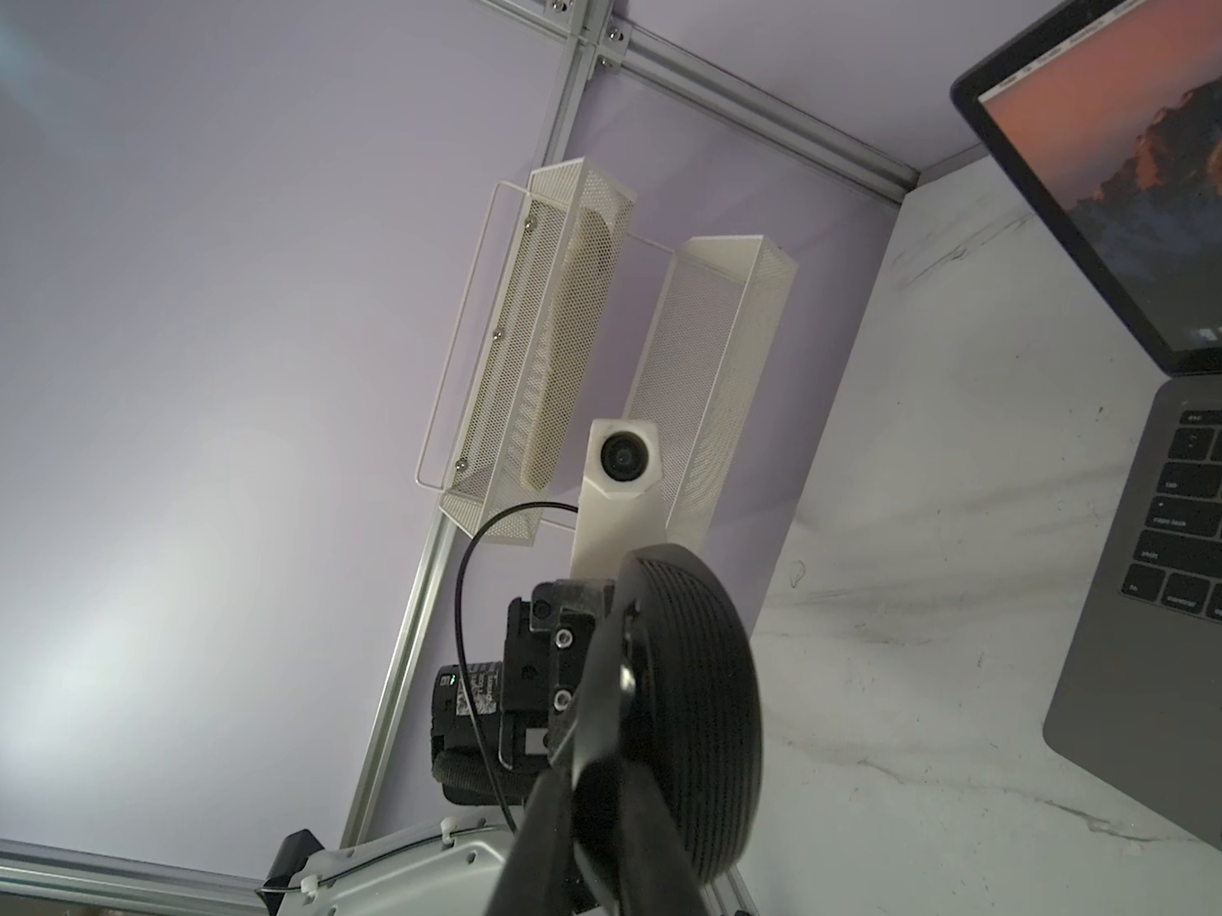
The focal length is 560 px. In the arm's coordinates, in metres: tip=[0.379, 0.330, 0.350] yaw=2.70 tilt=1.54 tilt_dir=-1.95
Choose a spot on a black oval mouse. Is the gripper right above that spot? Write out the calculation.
Black oval mouse: at (700, 710)
Spot straight below the gripper: (718, 832)
Offset right in the picture ≈ 0.015 m, after correcting for the viewing angle (in raw pixels, the point is left of the landing spot)
Offset up in the picture ≈ 0.010 m
Picture right, in the arm's axes = (cos(yaw), sin(yaw)) = (cos(2.70), sin(2.70)) = (-0.904, 0.427)
Picture up, in the arm's axes = (-sin(yaw), cos(yaw)) = (-0.427, -0.904)
Move = offset right * picture right + offset up * picture up = 0.015 * (-0.904, 0.427) + 0.010 * (-0.427, -0.904) = (-0.018, -0.003) m
New position = tip + move = (0.379, 0.330) + (-0.018, -0.003) = (0.361, 0.327) m
Distance to move = sqrt((-0.018)^2 + (-0.003)^2) = 0.018 m
Lined up (within 0.02 m)? 0.018 < 0.02, so yes
